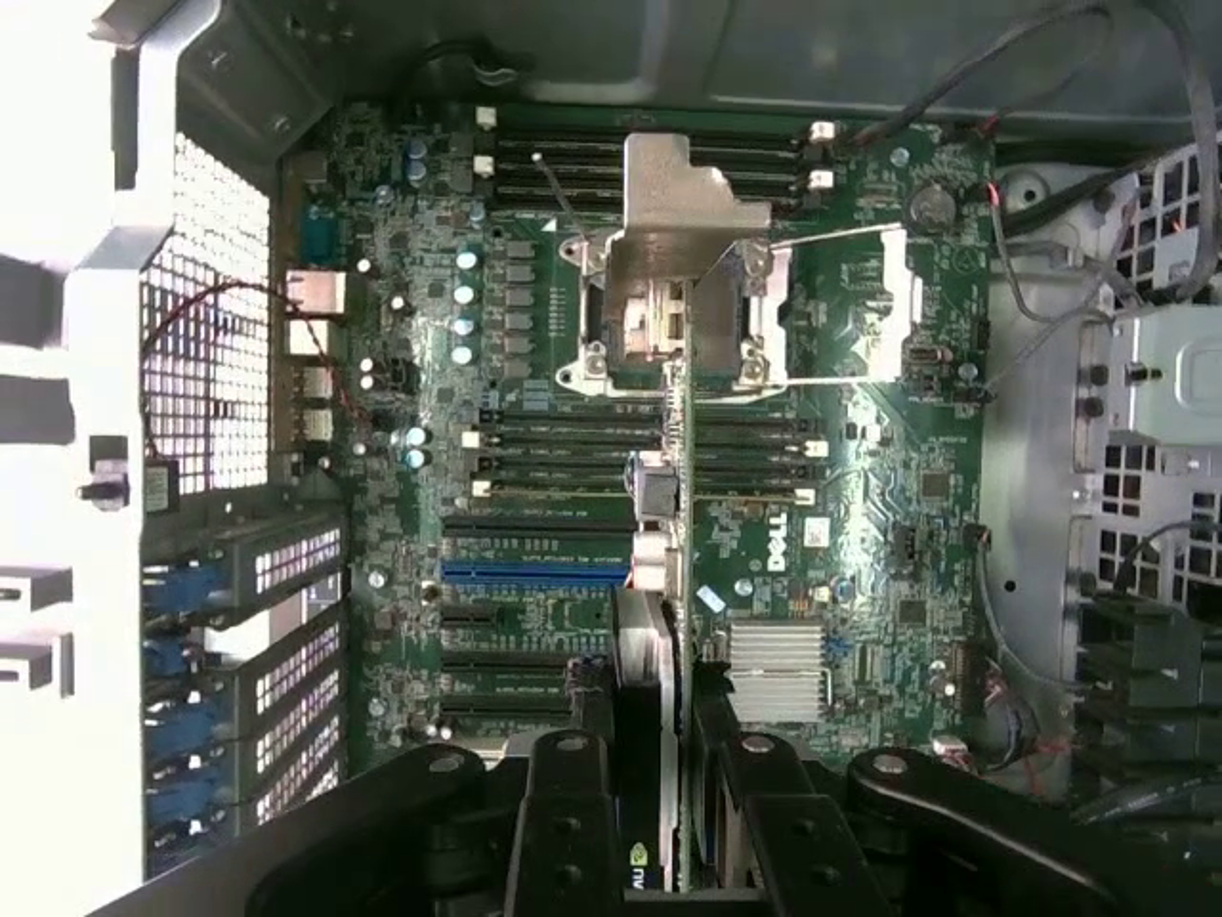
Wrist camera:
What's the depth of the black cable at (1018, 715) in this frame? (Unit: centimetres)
34.2 cm

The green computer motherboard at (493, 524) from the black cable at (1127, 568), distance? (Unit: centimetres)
27.7 cm

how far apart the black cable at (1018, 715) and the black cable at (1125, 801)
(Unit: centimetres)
7.5 cm

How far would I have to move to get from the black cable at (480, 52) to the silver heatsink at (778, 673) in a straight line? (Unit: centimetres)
28.7 cm

